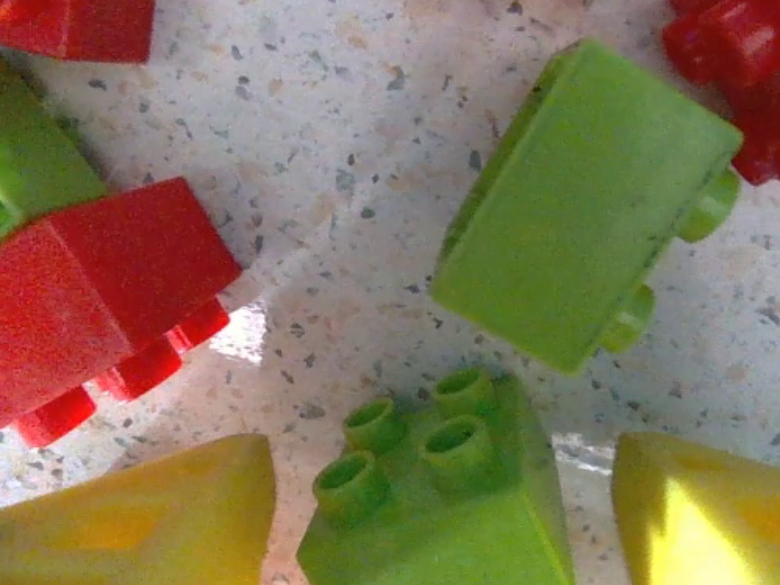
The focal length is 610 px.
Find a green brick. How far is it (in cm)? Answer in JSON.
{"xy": [607, 168], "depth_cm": 6.2}
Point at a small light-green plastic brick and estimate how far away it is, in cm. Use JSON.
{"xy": [5, 168], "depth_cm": 8.0}
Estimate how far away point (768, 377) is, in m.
0.098
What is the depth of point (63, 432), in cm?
8.3
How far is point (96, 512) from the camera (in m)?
0.070
